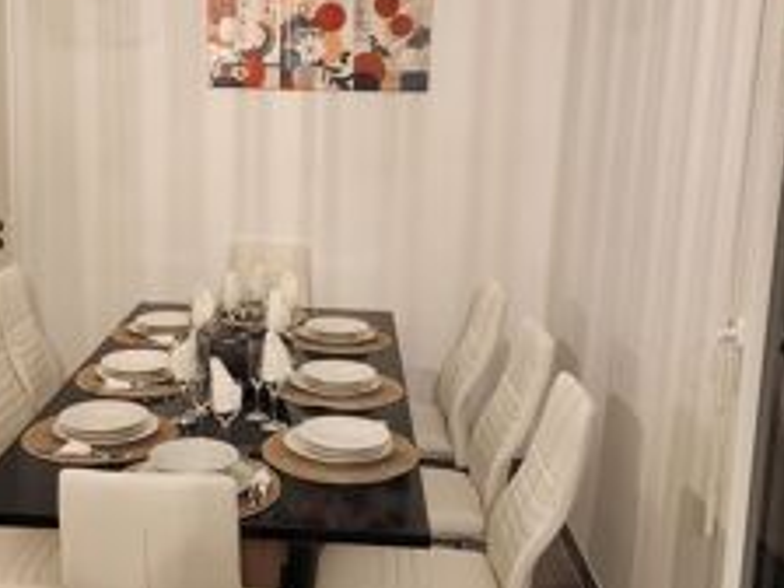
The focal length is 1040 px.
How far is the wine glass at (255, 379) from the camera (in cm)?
283.5
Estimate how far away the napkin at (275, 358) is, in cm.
277.8
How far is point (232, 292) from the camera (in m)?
3.562
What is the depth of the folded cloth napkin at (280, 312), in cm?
323.1
